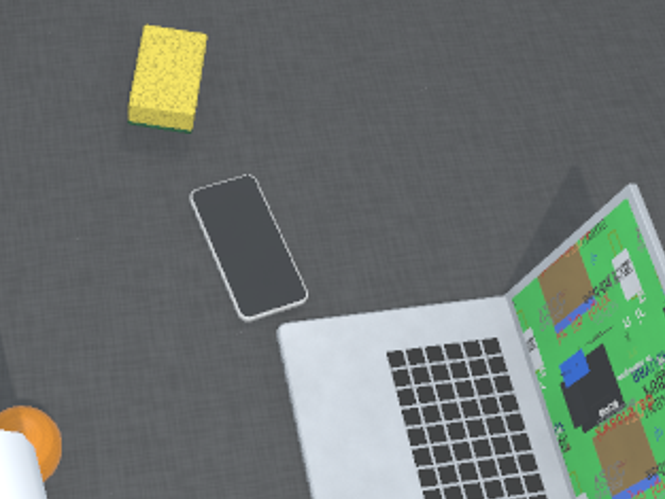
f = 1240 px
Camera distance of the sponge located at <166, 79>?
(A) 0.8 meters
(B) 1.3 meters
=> B
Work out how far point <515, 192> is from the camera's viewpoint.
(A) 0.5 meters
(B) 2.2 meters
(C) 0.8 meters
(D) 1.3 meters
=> D
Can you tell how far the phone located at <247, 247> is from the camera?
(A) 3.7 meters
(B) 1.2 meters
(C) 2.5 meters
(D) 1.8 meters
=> B
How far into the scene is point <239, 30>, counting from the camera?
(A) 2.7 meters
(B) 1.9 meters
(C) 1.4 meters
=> C
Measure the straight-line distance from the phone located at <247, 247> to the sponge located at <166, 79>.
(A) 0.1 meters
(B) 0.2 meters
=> B
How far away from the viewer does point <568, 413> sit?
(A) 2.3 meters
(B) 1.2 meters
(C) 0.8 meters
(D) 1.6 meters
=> B
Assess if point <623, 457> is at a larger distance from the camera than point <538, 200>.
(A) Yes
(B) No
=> B
